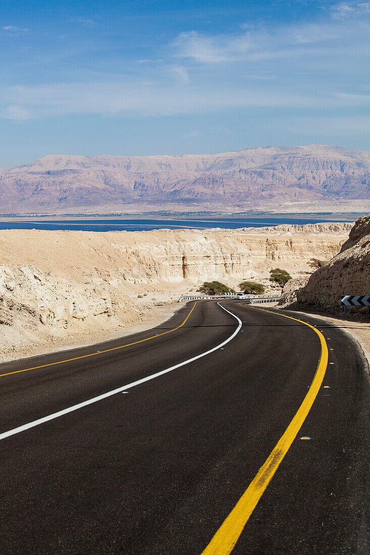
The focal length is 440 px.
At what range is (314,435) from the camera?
522 centimetres

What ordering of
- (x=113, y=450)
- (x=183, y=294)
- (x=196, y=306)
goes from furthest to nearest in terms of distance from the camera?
1. (x=183, y=294)
2. (x=196, y=306)
3. (x=113, y=450)

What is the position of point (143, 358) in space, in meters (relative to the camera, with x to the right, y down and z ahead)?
(-1.01, 1.98, 10.58)

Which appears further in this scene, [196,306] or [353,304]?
[196,306]

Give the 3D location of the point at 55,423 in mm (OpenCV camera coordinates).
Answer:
(-1715, 1939, 5777)

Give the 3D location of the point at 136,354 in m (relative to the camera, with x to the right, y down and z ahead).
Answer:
(-1.27, 2.00, 11.25)

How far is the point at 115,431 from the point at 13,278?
12.3m

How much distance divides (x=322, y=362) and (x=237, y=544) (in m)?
6.96

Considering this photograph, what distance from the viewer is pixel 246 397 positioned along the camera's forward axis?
22.4 feet

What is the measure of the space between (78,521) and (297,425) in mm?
3093

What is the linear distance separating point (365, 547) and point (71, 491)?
8.15 feet

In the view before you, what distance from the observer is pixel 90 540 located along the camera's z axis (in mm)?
3289

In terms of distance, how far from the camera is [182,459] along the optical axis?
4.60 m

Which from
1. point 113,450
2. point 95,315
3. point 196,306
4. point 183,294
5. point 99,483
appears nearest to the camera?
point 99,483

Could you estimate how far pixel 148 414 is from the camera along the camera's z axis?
611 cm

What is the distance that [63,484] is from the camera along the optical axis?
4.12 m

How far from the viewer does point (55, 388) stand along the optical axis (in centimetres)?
766

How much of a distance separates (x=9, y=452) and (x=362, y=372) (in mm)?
6598

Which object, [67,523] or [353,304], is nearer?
[67,523]

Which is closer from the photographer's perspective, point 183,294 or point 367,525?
point 367,525

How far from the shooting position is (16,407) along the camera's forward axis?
6.54 meters

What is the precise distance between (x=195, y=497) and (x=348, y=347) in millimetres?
8837

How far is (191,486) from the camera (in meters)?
4.04
